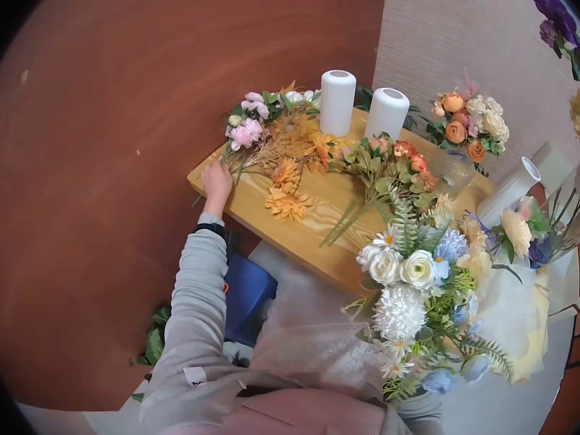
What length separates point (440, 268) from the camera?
0.17 metres

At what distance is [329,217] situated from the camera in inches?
19.85

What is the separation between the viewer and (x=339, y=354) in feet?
1.51

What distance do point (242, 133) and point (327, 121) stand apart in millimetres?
256

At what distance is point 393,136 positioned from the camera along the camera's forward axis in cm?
47.5

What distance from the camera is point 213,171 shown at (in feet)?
1.68

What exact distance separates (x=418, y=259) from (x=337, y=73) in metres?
0.55

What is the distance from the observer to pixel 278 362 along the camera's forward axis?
0.45 meters

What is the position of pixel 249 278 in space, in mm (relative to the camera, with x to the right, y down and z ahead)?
(-140, 206, 727)

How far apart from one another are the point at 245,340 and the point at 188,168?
61.6 cm

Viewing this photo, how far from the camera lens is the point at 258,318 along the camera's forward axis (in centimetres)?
74.9

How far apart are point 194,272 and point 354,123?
0.68m

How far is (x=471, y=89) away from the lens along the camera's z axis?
11.59 inches

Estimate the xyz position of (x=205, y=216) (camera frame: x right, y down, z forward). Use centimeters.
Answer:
(-17.3, -0.1, 43.5)

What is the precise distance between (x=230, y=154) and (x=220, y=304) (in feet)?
1.42

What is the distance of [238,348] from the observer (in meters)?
0.97

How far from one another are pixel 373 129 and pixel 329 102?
16.0cm

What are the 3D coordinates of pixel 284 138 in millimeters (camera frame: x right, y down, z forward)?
(-17, -223, 598)
